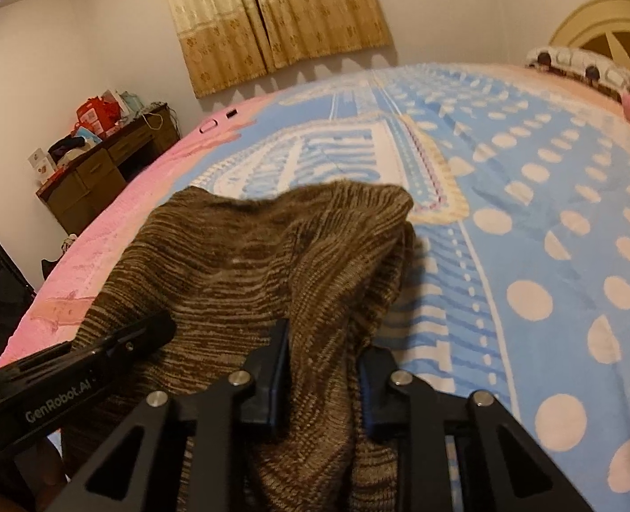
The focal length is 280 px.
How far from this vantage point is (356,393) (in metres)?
0.091

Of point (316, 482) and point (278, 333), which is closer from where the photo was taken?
point (316, 482)

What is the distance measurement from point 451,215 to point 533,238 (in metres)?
0.069

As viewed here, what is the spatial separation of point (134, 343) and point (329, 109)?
21.80 inches

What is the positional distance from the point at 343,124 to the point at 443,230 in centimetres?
31.1

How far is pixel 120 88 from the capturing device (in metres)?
1.727

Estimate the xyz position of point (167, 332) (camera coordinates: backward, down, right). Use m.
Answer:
(-0.141, 0.045, -0.086)

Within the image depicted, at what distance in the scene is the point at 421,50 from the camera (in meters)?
1.466

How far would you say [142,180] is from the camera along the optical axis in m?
0.573

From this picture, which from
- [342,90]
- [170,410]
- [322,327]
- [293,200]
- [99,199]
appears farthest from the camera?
[99,199]

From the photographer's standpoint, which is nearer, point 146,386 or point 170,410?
point 170,410

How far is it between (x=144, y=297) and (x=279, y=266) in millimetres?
87

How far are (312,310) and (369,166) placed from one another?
0.215 m

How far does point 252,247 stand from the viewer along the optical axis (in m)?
0.181

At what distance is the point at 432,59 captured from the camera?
4.895ft

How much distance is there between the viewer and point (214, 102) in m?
1.905

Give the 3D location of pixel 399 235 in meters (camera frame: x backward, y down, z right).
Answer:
(-0.138, -0.011, 0.044)

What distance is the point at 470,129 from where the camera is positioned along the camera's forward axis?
29.0 centimetres

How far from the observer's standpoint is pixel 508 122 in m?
0.288

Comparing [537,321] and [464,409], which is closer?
[464,409]

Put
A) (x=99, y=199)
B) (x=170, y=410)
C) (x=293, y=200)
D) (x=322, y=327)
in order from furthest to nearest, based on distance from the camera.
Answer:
(x=99, y=199)
(x=293, y=200)
(x=322, y=327)
(x=170, y=410)

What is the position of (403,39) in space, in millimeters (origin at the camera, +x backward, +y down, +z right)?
(-1429, -1547, 624)

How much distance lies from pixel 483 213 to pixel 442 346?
120 mm
